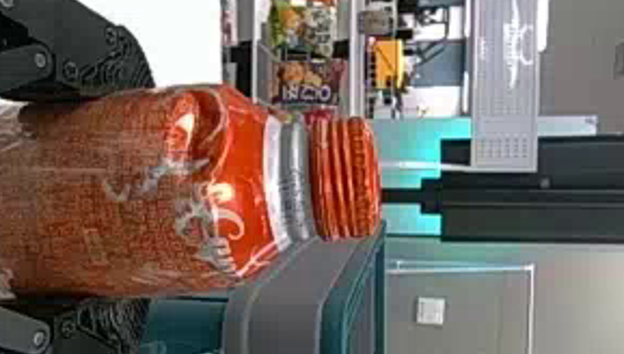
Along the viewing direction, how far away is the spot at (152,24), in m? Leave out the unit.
0.54
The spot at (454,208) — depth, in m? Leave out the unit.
1.45
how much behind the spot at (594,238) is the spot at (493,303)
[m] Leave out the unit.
0.68
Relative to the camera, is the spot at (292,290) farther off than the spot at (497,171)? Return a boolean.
false
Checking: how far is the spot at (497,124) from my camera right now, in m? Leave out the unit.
1.42
